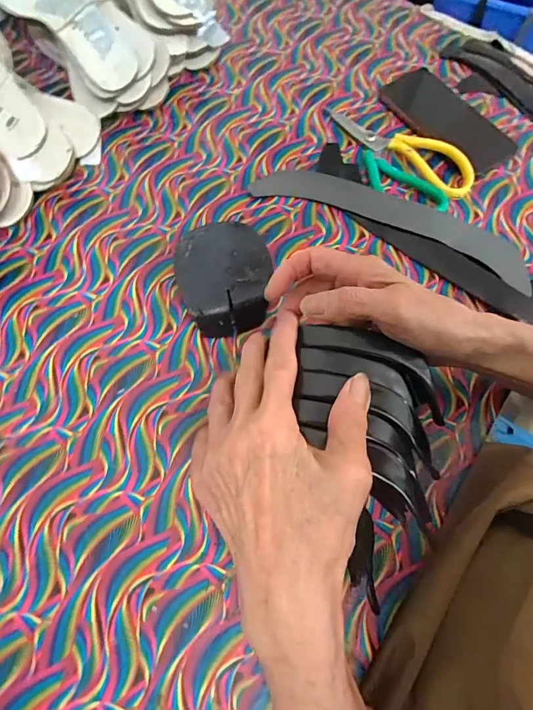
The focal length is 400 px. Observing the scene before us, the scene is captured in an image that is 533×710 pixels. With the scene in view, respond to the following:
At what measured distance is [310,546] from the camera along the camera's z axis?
0.192m

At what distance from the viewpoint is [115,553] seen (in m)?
0.294

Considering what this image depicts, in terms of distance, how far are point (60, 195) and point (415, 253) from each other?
380mm

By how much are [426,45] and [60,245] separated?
1.782 feet

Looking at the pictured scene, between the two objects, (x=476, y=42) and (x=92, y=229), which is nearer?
(x=92, y=229)

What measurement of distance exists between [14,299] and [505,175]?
0.539 meters

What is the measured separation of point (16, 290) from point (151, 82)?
276mm

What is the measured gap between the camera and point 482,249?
1.314 feet

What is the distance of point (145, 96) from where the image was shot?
45.3cm

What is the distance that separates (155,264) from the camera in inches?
15.34

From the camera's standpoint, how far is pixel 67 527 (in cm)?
29.9

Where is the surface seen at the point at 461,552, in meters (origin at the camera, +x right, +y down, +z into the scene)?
(0.177, 0.179, 0.363)

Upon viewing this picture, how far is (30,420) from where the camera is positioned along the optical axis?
330mm

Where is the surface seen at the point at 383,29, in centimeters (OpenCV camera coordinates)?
(16.4, -45.6, 55.8)

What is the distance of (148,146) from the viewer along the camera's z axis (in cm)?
45.4

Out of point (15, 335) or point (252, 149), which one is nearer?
point (15, 335)

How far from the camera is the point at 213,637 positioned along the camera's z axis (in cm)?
27.4

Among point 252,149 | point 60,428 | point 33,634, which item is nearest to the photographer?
point 33,634

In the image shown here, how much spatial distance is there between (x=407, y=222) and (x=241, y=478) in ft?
1.052

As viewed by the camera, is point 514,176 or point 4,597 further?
point 514,176

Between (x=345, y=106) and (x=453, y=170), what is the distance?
15.4 centimetres

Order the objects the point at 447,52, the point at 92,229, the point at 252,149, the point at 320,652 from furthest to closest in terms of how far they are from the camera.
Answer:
the point at 447,52 > the point at 252,149 > the point at 92,229 > the point at 320,652

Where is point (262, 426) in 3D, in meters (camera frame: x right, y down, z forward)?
(-0.002, 0.038, 0.215)
